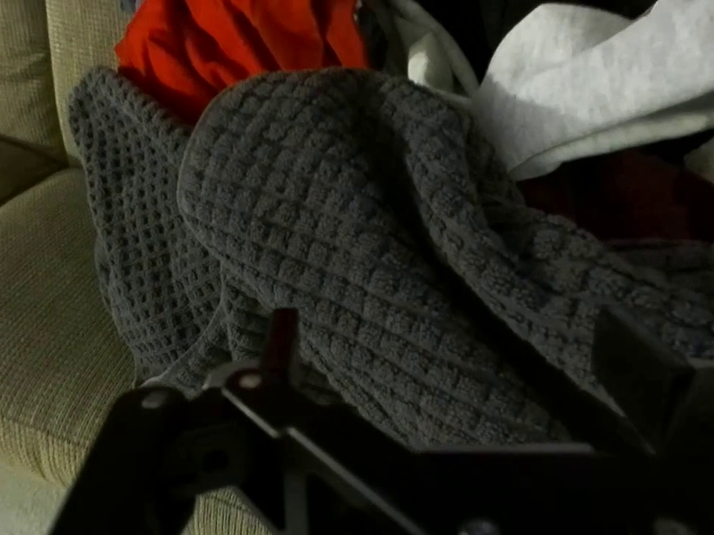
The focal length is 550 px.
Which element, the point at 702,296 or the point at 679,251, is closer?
the point at 702,296

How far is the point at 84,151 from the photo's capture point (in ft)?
1.525

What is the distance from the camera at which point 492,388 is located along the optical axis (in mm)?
220

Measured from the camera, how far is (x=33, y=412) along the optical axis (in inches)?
18.85

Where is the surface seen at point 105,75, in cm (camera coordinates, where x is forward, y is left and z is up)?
(46.0, 21.3, 16.3)

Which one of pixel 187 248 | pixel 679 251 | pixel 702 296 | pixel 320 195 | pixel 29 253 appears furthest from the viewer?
pixel 29 253

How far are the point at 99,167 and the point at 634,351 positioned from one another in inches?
17.31

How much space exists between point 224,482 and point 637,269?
16.4 cm

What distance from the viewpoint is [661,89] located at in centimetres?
23.8

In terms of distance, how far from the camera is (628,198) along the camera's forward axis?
268mm

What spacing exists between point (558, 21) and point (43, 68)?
69.3 centimetres

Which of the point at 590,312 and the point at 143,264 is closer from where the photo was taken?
the point at 590,312

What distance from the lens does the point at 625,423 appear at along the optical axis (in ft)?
0.664

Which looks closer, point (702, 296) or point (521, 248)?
point (702, 296)

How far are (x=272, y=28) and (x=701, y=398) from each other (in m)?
0.349

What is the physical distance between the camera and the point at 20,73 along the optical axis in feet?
2.379

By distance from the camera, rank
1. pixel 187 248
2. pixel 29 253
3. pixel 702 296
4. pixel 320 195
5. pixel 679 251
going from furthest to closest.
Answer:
pixel 29 253 > pixel 187 248 > pixel 320 195 > pixel 679 251 > pixel 702 296

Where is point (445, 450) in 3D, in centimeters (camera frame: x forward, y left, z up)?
(8.7, -1.4, -2.9)

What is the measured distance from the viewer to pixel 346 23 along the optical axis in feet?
1.165

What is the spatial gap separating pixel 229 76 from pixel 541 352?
1.082 ft

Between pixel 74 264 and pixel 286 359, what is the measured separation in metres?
0.533

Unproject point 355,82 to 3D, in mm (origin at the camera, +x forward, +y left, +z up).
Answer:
(290, 1, 98)

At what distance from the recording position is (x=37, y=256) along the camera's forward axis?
1.916 ft
